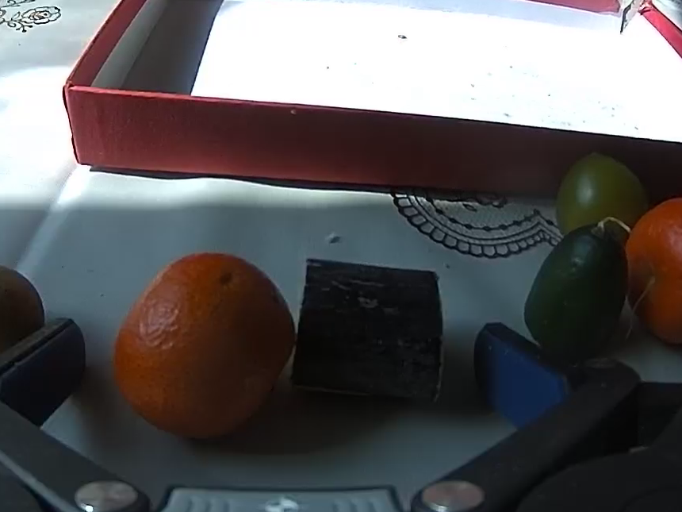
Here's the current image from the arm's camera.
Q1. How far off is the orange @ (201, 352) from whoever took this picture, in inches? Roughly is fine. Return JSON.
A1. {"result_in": 4}

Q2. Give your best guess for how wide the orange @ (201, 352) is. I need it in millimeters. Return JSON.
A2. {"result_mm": 35}

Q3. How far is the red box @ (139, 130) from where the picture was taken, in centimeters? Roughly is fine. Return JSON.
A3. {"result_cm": 20}

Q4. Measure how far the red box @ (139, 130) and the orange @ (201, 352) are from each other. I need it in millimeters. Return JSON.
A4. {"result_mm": 105}

